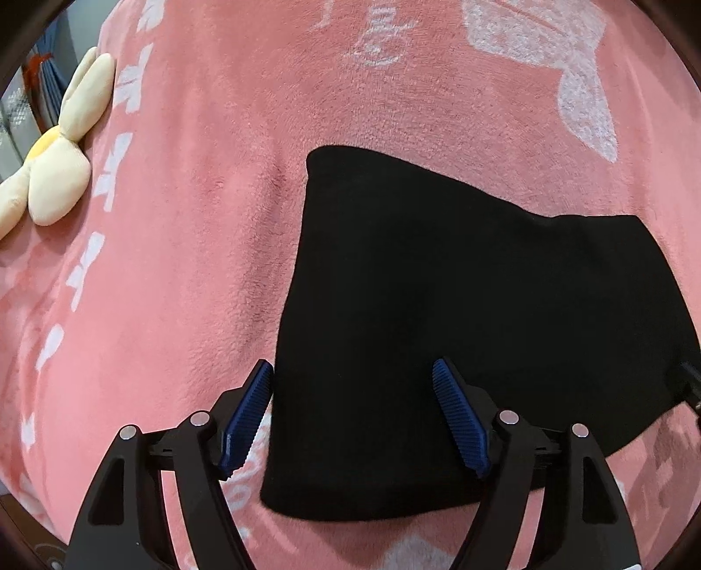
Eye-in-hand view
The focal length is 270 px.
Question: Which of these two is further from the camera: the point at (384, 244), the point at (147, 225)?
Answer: Farther: the point at (147, 225)

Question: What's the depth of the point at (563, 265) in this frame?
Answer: 14.1 cm or so.

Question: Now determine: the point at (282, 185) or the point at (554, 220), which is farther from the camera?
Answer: Looks like the point at (282, 185).

